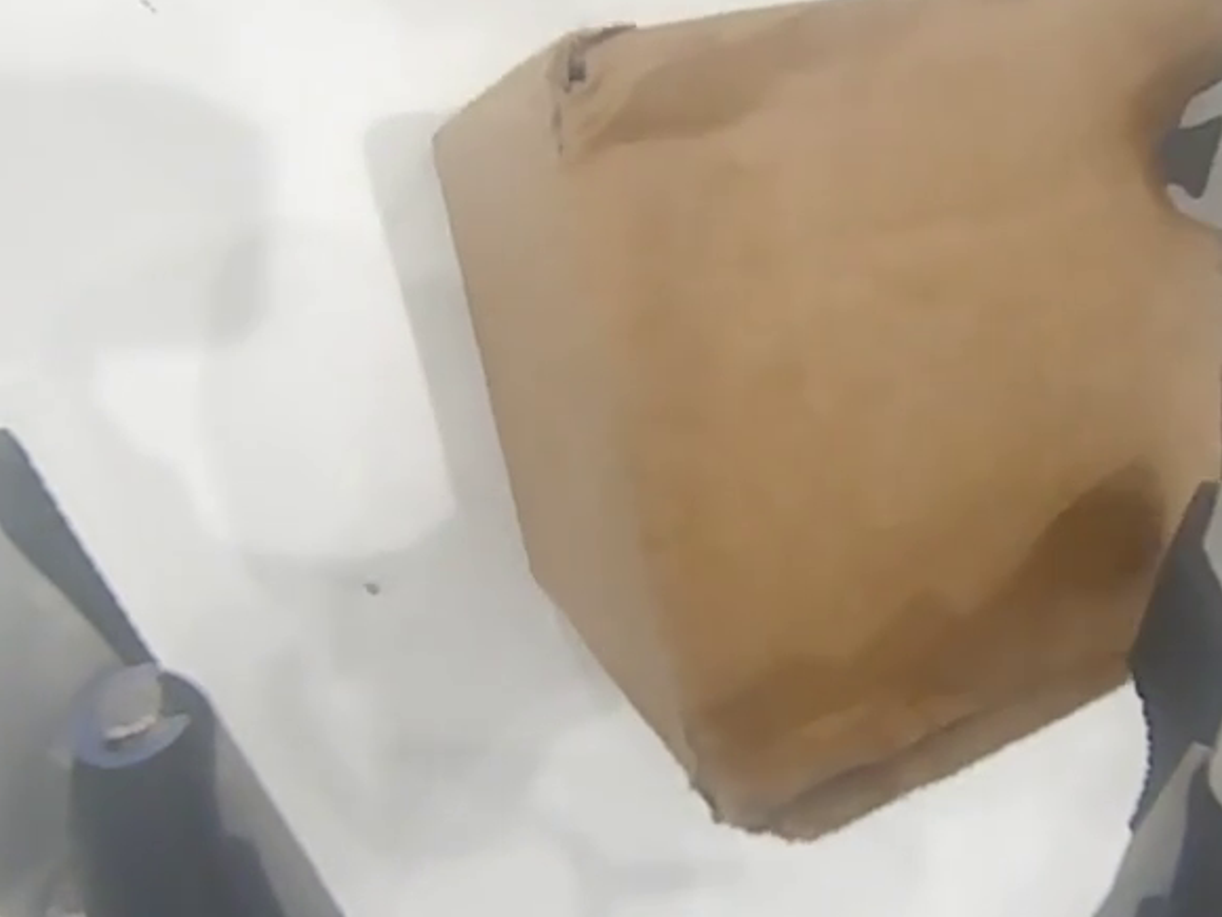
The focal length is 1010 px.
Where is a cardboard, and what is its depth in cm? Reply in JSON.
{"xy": [864, 353], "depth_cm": 10.0}
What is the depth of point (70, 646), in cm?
7.9
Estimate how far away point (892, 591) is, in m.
0.11
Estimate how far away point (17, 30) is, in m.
0.14
